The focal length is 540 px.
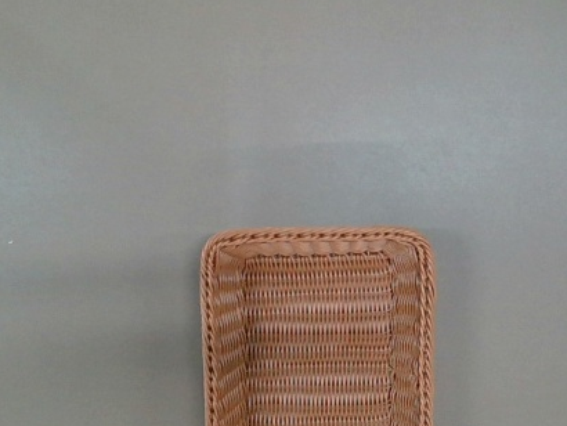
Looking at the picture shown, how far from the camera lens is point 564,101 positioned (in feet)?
1.911

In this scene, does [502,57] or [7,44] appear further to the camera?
[7,44]

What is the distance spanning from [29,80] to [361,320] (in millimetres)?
463

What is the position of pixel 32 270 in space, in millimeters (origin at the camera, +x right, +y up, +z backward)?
(-288, -67, -640)

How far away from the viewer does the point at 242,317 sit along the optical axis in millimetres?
621

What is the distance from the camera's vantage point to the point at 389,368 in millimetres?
605

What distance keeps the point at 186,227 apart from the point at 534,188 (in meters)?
0.400

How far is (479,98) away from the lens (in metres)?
0.592

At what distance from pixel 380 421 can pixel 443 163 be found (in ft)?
1.012

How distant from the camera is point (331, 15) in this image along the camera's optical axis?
23.79 inches

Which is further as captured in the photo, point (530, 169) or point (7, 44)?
point (7, 44)

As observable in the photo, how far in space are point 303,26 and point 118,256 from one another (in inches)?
13.16

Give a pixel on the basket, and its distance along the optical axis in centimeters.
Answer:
[318, 379], 61.4 centimeters

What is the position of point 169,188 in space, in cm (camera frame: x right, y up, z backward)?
(-12.8, 2.7, -62.6)

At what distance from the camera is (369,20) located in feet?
1.971

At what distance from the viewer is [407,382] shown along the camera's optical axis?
1.901ft

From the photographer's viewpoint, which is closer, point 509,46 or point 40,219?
point 509,46

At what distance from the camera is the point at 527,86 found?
58.6cm
